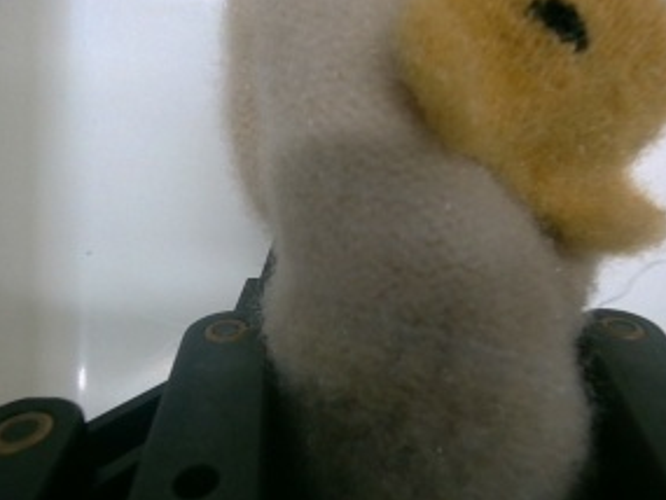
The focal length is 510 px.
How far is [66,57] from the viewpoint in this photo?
0.11m

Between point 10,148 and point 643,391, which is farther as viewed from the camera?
point 10,148

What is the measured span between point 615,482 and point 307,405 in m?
0.04

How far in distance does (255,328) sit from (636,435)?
5.5cm

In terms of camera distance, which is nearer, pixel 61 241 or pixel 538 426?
pixel 538 426

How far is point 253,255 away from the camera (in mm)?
120

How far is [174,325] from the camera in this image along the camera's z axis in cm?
12.1

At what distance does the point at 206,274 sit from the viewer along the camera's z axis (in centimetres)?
12.0

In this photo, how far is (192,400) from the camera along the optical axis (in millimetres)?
66

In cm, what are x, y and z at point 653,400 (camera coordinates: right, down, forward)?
(4.1, 1.9, 6.1)

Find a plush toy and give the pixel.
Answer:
[414, 330]

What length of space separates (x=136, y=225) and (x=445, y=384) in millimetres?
83

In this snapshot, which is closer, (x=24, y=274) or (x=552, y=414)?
(x=552, y=414)

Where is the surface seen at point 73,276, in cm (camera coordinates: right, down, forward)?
(-5.8, 0.6, 11.6)

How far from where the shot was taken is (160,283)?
0.12 meters

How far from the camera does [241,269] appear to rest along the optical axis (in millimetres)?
121

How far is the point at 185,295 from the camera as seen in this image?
0.12 metres
